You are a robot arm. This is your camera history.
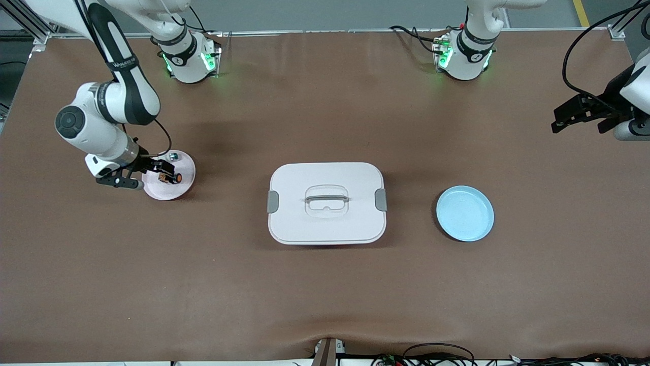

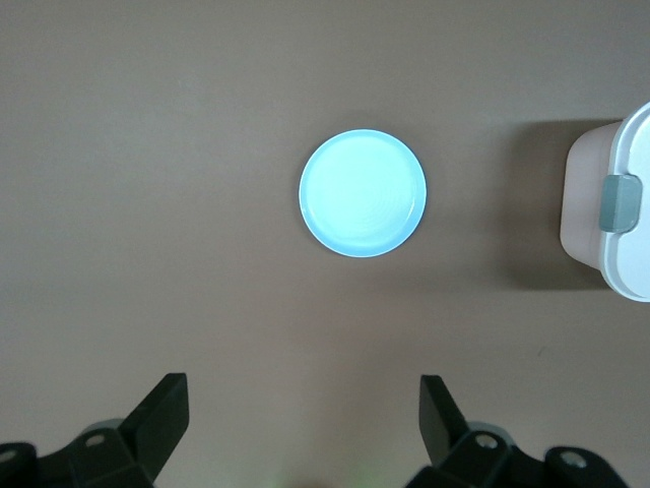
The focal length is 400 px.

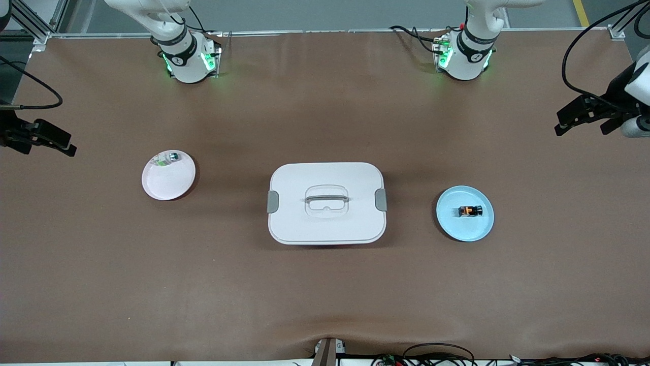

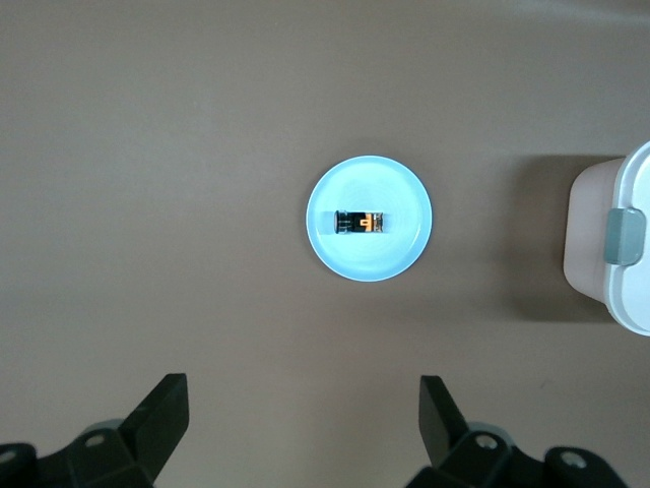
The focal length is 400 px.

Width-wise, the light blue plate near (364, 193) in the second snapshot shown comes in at 0.19 m.
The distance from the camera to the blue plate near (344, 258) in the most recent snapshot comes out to 0.60 m.
